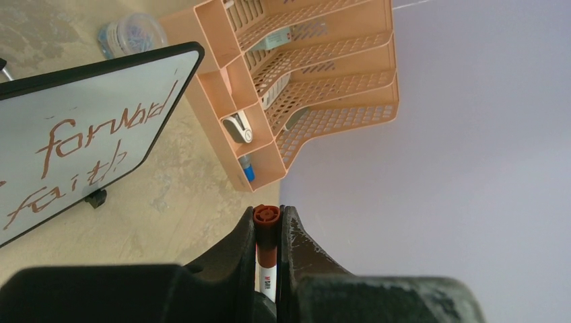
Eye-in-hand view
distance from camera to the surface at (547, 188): 0.524 m
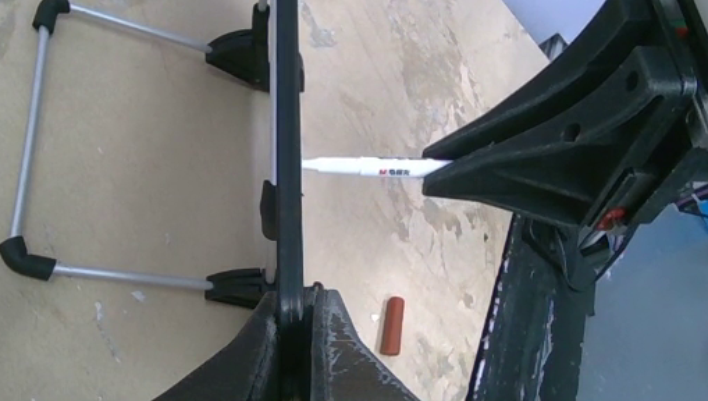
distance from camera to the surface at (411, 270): 0.446 m
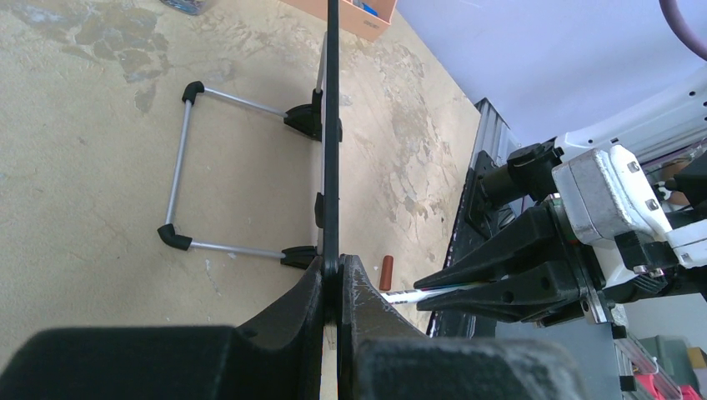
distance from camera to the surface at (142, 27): 0.326 m
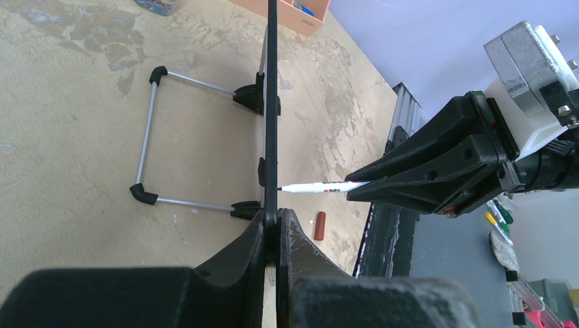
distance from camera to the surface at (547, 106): 0.157 m
